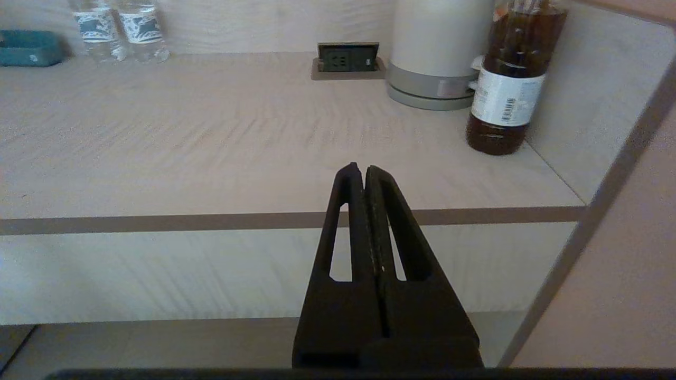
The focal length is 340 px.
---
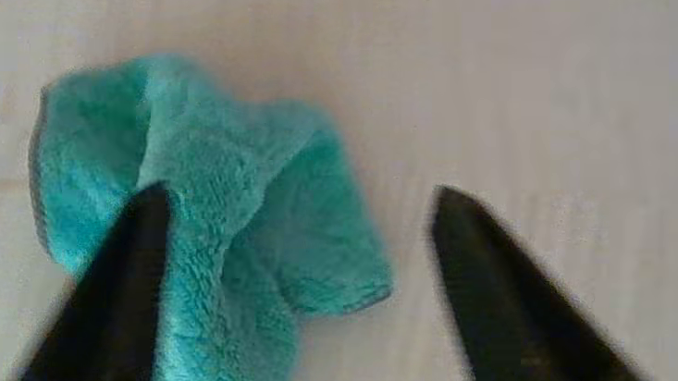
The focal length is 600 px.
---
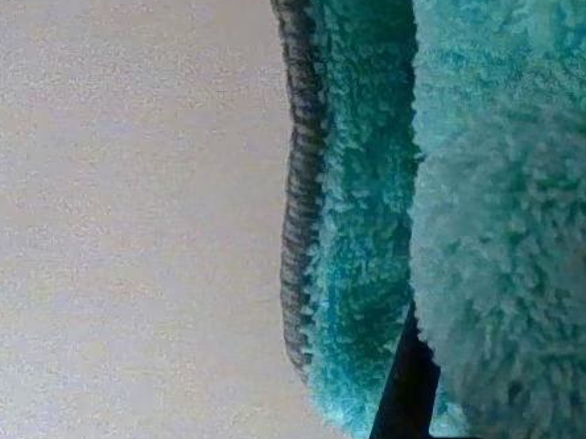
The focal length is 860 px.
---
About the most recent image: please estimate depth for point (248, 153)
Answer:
12.5 centimetres, roughly.
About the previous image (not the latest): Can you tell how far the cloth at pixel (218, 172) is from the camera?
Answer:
Looks like 20.5 centimetres.
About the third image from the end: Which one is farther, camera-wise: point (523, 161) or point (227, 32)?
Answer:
My answer is point (227, 32).
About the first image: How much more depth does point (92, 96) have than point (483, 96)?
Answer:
My estimate is 18.6 centimetres.
